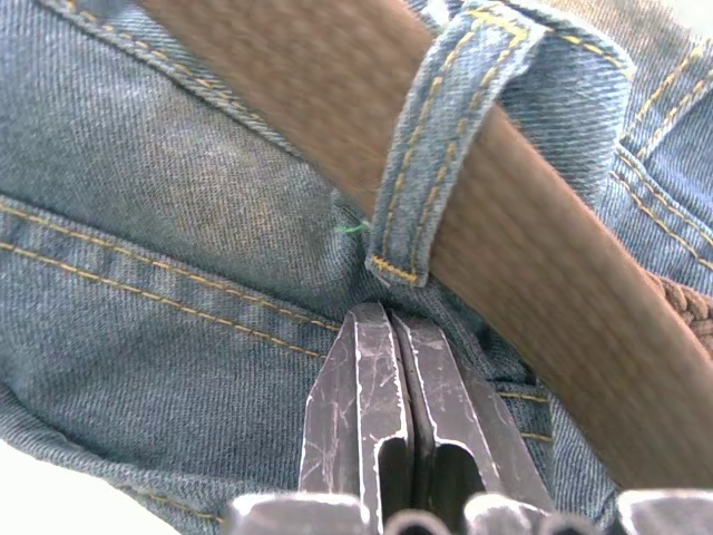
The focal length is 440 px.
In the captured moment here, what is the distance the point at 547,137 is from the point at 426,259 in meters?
0.04

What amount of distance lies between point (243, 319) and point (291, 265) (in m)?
0.01

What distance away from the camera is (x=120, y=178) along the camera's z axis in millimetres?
84

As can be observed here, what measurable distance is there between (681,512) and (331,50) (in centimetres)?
9.1

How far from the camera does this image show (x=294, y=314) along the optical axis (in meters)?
0.09

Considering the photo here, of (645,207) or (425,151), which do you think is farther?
(645,207)

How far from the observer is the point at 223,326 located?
0.298 ft

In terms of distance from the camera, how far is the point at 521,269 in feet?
0.27

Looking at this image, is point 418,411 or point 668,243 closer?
point 418,411

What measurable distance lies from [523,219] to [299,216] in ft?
0.14

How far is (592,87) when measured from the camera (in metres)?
0.10

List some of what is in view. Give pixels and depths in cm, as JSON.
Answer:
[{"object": "strap", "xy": [535, 291], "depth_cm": 8.4}]

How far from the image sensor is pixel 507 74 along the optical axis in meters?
0.07

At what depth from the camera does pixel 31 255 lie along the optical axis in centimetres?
8.3

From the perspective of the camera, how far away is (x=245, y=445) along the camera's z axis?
8.8 cm

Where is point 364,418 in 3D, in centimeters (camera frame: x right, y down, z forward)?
(0.1, 2.7, 7.7)

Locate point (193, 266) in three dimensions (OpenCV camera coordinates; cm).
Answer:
(-3.4, 0.0, 9.2)
